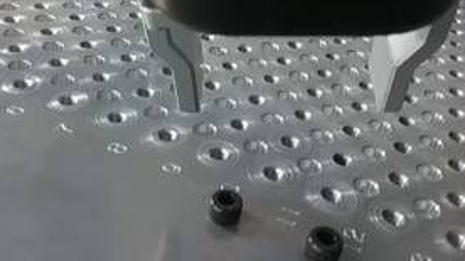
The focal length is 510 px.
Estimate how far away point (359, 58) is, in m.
0.260
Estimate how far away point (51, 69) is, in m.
0.204
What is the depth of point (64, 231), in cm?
13.7
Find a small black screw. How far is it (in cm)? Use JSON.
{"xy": [324, 243], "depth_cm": 14.6}
